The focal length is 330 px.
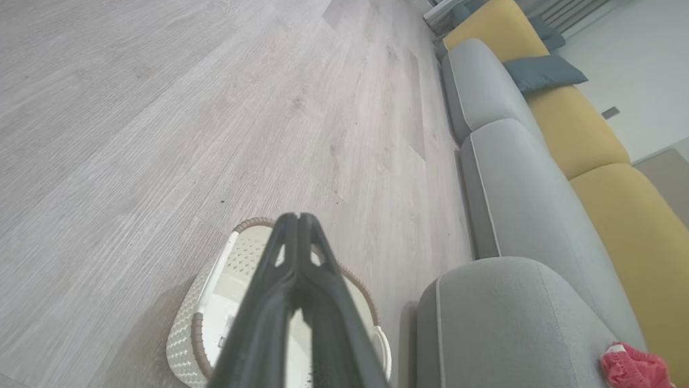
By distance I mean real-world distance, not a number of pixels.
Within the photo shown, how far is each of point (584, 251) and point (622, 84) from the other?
231.8 centimetres

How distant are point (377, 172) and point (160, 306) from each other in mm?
843

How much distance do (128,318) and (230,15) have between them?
0.891 metres

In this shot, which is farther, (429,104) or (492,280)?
(429,104)

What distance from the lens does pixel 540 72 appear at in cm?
268.2

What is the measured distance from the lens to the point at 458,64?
101.00 inches

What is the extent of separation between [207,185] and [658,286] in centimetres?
180.0

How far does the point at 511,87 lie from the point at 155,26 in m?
2.201

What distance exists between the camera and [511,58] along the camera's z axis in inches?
114.49

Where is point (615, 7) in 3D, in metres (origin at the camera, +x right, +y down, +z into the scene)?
(2.654, -1.830, 3.342)

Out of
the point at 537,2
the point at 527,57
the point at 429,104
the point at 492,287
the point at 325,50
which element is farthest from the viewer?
the point at 537,2

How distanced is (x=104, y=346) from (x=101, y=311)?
46 millimetres

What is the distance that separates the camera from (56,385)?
34.7cm

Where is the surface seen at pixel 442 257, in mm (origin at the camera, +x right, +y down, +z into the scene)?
(340, 224, 1230)

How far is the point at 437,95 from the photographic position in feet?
7.759

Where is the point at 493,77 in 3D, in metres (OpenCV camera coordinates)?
(0.948, -0.752, 2.203)

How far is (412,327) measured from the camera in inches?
35.67

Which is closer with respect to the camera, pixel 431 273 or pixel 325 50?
pixel 431 273

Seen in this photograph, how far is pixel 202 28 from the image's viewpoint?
835 millimetres

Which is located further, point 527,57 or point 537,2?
point 537,2

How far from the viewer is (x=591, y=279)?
111.6cm

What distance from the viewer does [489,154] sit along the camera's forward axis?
1748 mm

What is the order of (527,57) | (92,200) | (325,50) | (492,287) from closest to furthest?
(92,200)
(492,287)
(325,50)
(527,57)
